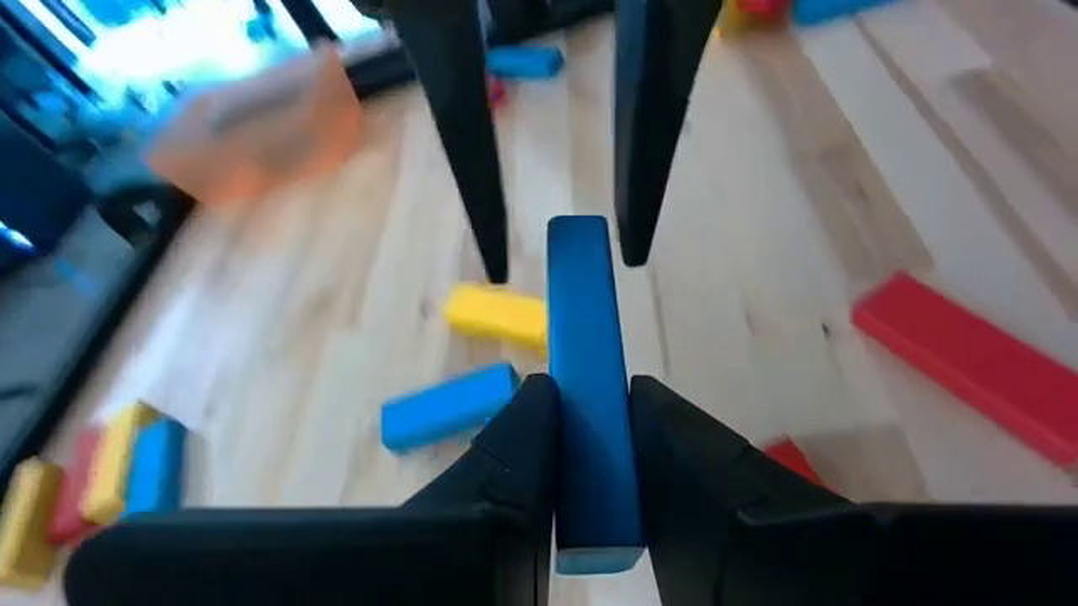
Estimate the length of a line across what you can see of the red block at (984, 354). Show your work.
Real span ≈ 3.1 cm
Opposite edges: (956, 396), (1001, 331)
Apparent span = √((1001 - 956)² + (396 - 331)²) = 79 px
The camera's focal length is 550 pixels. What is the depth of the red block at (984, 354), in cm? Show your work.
Distance from the camera = focal length × real span / apparent span = 550 × 3.1 / 79 = 21.6 cm
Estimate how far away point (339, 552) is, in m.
0.035
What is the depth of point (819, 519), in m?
0.043
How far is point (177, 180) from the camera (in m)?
0.533
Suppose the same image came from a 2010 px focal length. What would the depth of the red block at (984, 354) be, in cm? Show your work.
Distance from the camera = focal length × real span / apparent span = 2010 × 3.1 / 79 = 78.9 cm
